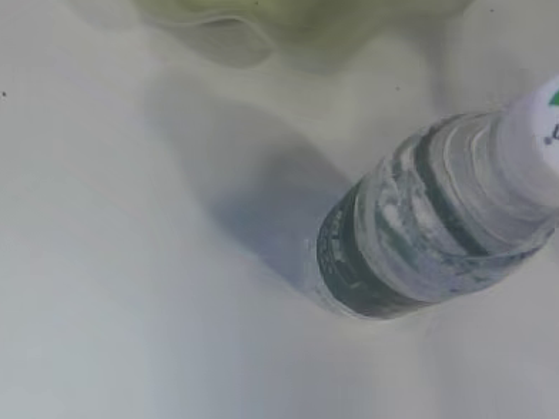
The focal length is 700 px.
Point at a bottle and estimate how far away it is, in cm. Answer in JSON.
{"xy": [478, 190], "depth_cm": 19.6}
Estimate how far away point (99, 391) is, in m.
0.309
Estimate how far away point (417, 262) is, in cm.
23.2
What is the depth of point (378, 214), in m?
0.236
